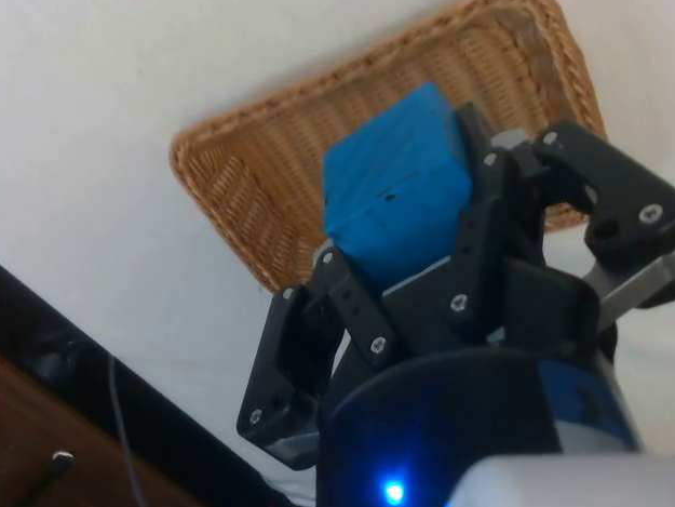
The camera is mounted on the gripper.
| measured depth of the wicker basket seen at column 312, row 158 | 54.4 centimetres |
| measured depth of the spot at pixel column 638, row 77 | 48.0 centimetres |
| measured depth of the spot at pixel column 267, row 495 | 125.1 centimetres |
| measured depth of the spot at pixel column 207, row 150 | 51.9 centimetres |
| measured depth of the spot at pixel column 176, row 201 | 61.0 centimetres |
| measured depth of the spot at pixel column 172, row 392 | 82.2 centimetres |
